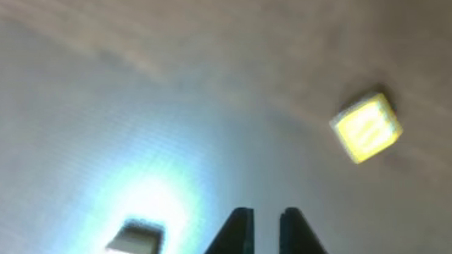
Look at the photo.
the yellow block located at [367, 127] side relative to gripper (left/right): Right
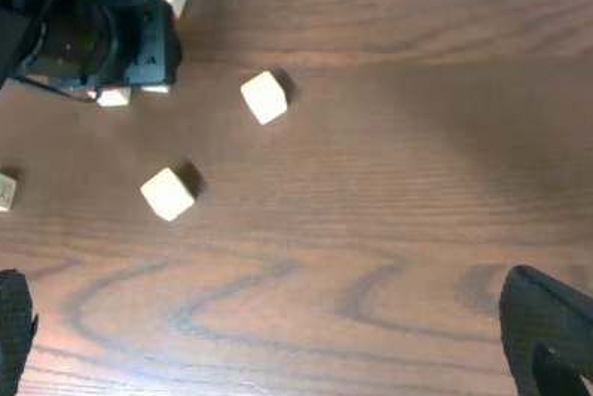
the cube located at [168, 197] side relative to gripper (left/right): Left
